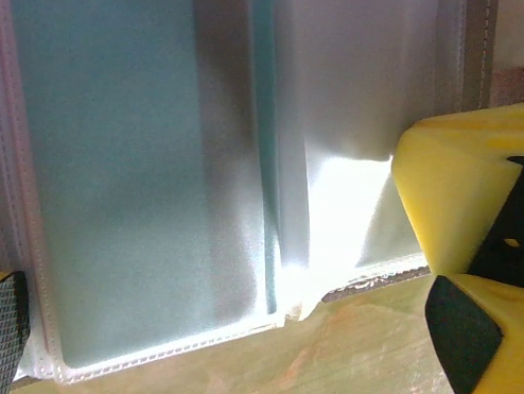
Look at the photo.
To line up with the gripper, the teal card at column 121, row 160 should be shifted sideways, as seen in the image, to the right.
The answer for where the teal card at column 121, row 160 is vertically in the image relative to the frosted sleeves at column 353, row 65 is down.
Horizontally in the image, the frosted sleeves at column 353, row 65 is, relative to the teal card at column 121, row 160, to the right.
